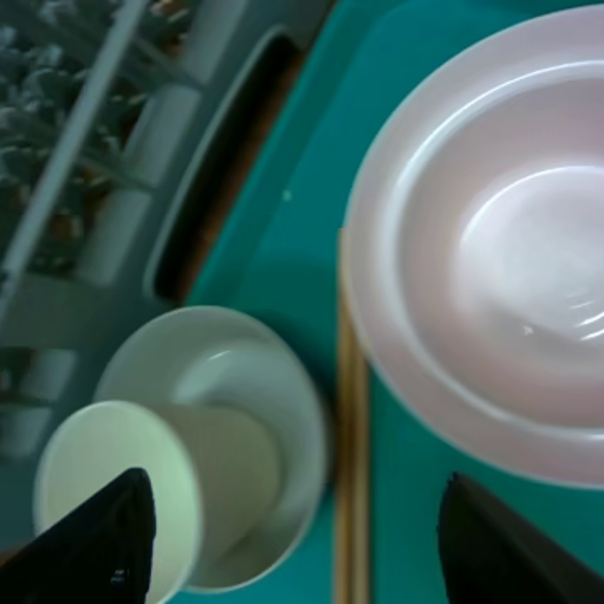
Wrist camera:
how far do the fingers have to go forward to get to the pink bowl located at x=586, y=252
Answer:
140 mm.
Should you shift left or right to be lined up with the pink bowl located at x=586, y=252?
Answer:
Right.
